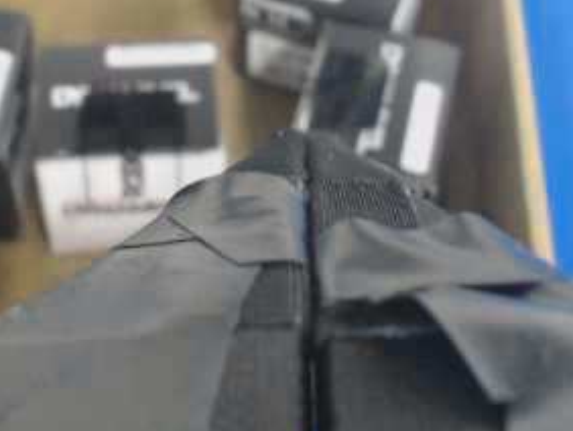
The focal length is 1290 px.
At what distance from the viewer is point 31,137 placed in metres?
0.469

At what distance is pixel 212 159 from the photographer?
431mm

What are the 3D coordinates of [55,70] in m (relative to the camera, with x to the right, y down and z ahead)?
(-0.079, -0.050, 0.444)

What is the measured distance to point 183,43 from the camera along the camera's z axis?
45.4 centimetres

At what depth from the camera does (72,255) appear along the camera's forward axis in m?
0.469

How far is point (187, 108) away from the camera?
439 millimetres

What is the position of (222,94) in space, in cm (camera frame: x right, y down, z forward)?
(-2.5, -4.8, 51.1)

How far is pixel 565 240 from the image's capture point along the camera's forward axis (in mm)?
480

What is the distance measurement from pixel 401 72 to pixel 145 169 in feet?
0.316

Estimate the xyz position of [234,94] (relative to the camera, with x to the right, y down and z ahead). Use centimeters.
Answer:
(-2.1, -4.8, 51.2)

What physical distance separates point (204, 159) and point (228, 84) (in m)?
0.091

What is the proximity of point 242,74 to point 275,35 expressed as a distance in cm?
2.9

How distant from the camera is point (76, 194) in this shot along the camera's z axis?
44.1 centimetres

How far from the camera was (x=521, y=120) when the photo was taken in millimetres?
424

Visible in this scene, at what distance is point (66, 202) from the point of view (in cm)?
44.4
